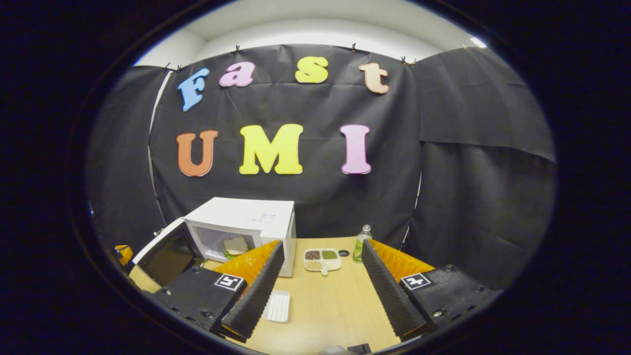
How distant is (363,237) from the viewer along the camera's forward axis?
55.8 centimetres

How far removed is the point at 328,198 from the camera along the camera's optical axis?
35.31 inches

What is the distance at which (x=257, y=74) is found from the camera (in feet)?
2.31

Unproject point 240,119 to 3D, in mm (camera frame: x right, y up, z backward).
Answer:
(-447, 403, -768)

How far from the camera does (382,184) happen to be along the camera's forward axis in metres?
0.89

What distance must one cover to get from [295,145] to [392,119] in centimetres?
62.3

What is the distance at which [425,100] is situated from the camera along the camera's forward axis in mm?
709

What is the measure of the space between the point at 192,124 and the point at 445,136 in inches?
59.18

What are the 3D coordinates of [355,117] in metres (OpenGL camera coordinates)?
(0.216, 0.415, -0.825)

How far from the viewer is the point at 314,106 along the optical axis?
80.9cm

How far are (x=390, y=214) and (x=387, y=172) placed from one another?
312mm

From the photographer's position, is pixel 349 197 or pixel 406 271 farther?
pixel 349 197

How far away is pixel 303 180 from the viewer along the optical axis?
2.861ft

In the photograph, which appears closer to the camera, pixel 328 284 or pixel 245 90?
pixel 328 284

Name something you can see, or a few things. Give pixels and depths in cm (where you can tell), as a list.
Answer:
- sandwich [235,245]: 56.9 cm
- microwave [246,217]: 53.5 cm
- door [167,254]

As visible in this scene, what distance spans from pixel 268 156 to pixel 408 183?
2.866 feet

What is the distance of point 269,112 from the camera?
79.6cm
